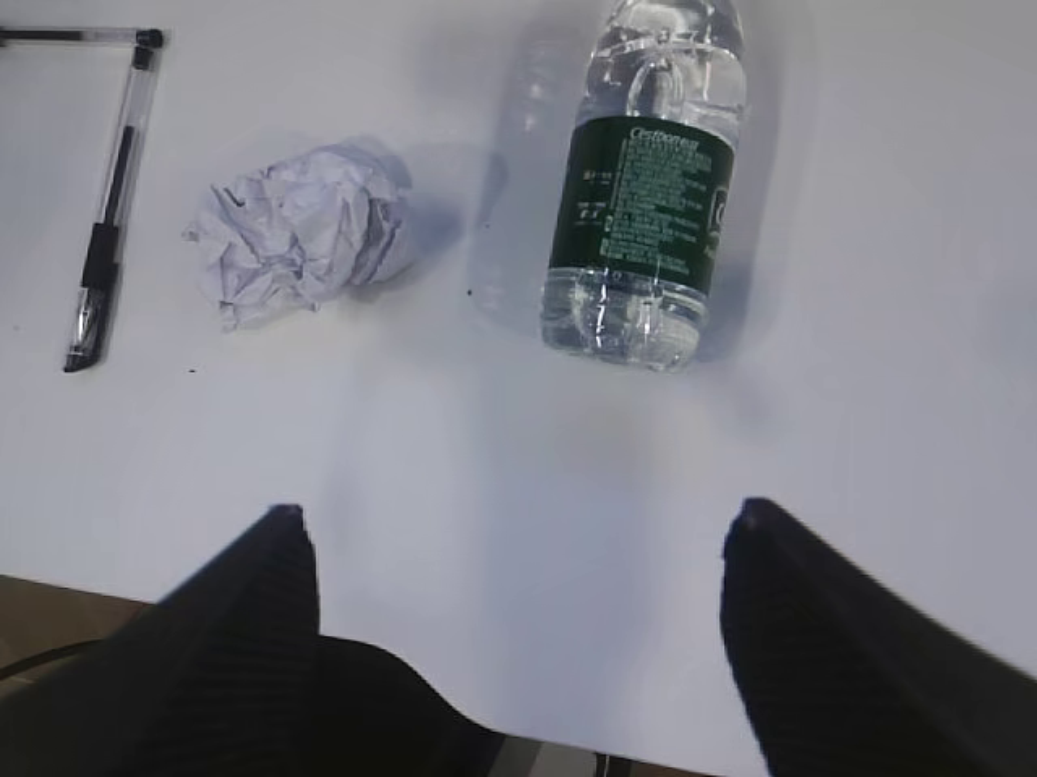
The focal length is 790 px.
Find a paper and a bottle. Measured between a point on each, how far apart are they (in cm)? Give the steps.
Paper: at (302, 235), depth ≈ 28.9 cm
Bottle: at (648, 195), depth ≈ 26.8 cm
Offset in the image plane ≈ 12.3 cm
Depth offset = 28.9 - 26.8 = 2.1 cm
Straight-line distance = √(offset in the image plane² + depth offset²) = √(12.3² + 2.1²) = 12.5 cm
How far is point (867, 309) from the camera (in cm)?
30.8
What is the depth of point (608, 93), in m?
0.280
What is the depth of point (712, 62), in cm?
27.9
